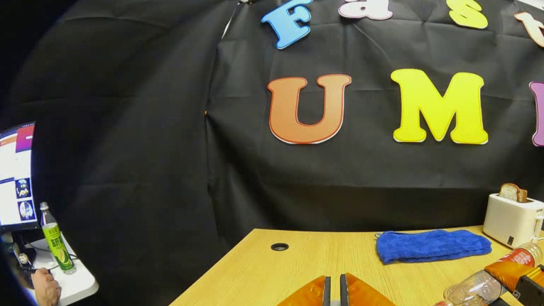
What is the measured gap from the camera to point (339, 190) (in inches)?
27.34

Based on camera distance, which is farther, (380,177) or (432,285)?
(380,177)

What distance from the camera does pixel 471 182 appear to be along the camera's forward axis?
51.1 centimetres

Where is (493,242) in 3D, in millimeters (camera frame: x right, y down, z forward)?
(643, 290, 381)

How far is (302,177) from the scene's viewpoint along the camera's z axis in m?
0.749

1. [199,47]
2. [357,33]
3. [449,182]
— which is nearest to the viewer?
[449,182]

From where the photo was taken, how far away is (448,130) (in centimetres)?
56.8

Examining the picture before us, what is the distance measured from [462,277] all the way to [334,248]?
35.7 cm

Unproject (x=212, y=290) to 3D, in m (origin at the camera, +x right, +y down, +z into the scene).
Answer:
(-0.146, 0.304, 0.382)

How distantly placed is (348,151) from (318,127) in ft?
0.464

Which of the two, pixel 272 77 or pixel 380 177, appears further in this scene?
pixel 272 77

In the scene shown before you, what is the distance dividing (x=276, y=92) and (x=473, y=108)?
0.718 m

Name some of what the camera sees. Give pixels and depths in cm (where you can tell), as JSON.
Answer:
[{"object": "bench", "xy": [256, 280], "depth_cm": 42.5}, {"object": "water bottle", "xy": [479, 287]}]

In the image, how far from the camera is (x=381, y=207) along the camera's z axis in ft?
2.097

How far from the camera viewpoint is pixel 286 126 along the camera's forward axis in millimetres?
808

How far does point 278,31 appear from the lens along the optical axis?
0.913 metres

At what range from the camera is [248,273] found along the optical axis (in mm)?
455

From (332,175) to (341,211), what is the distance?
14.2 centimetres
